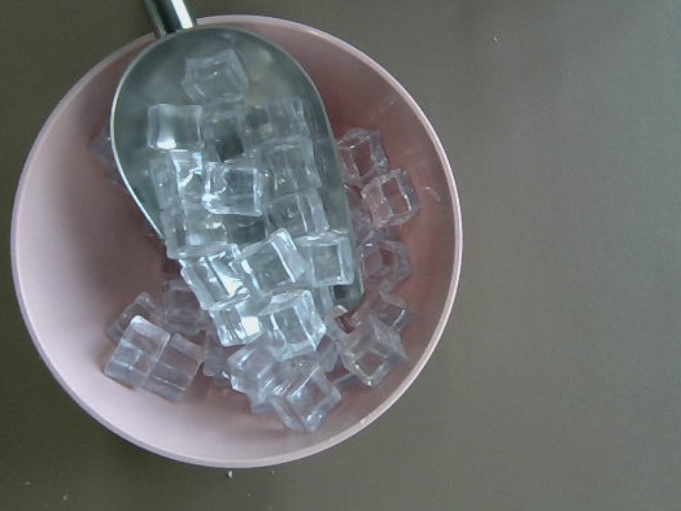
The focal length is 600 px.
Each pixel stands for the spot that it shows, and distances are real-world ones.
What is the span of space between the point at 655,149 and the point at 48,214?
338 mm

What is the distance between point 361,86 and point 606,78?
17.3cm

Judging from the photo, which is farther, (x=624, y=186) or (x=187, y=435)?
(x=624, y=186)

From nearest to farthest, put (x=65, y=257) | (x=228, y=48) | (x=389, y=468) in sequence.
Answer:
(x=228, y=48) → (x=65, y=257) → (x=389, y=468)

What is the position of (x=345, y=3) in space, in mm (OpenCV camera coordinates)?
(3, -155, 366)

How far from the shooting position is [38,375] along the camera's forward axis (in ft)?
1.179

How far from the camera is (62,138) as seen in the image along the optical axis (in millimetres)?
275

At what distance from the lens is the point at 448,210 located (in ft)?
0.879

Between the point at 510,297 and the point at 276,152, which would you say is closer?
the point at 276,152

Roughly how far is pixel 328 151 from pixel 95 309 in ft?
0.476

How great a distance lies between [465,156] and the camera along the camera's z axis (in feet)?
1.184

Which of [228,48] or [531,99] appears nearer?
[228,48]

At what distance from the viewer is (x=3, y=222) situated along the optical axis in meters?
0.364

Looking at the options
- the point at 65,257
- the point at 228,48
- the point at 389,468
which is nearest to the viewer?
the point at 228,48

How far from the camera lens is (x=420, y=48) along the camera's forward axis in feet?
1.195

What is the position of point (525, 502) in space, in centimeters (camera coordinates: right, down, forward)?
(10.8, 14.4, 35.2)

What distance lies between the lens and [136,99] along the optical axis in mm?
263

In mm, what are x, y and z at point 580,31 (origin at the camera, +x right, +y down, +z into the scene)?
(146, -136, 363)

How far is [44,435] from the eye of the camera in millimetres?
358

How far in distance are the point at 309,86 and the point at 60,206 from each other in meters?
0.133

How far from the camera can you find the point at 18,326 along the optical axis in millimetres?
361

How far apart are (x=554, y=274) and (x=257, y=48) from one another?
21.4 centimetres

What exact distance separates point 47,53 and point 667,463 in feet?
1.465
